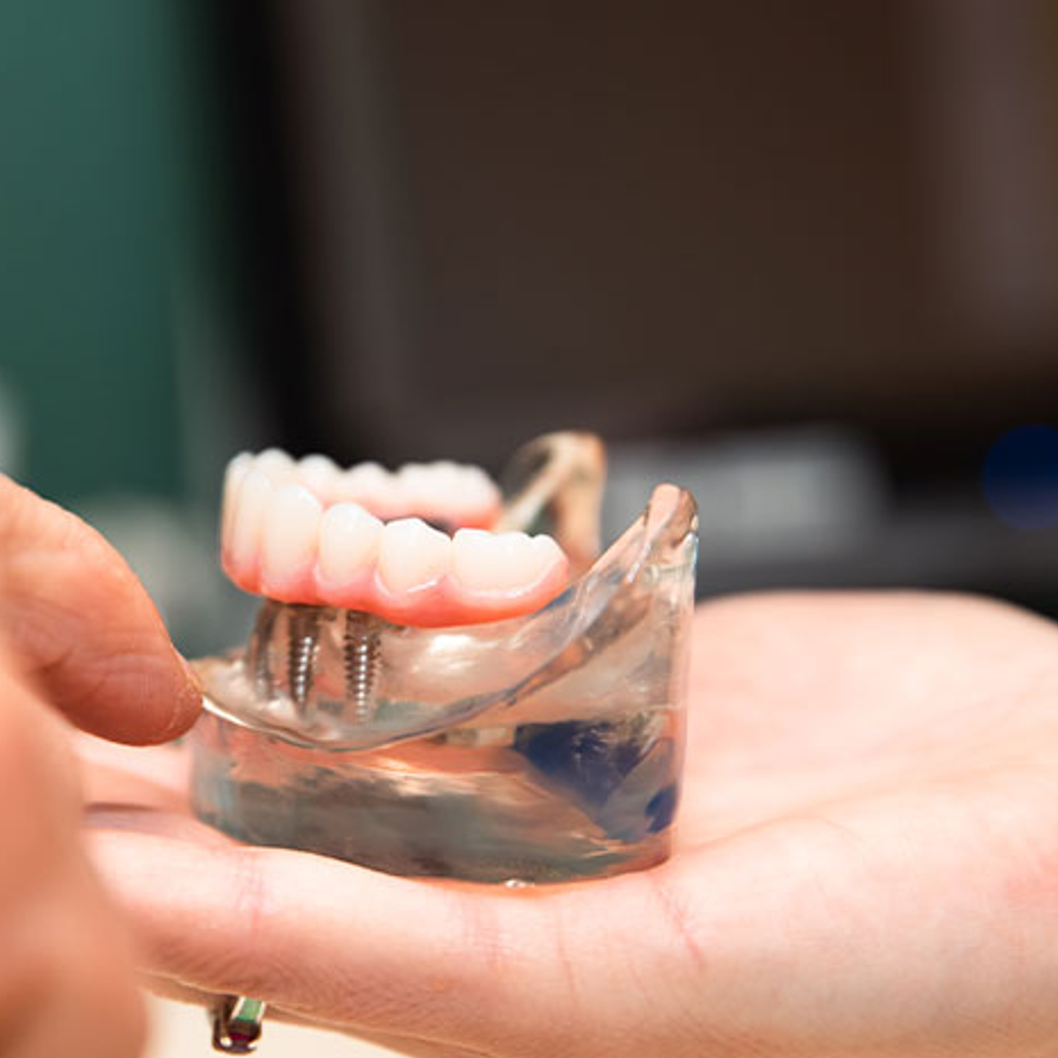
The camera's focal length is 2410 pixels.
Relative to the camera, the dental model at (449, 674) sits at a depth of 291 mm.
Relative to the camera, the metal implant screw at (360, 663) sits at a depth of 293 mm.
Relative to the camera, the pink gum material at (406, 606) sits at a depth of 296 mm.
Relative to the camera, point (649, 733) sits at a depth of 280 mm.
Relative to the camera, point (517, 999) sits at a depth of 256 mm.
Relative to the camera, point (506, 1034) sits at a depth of 259 mm.
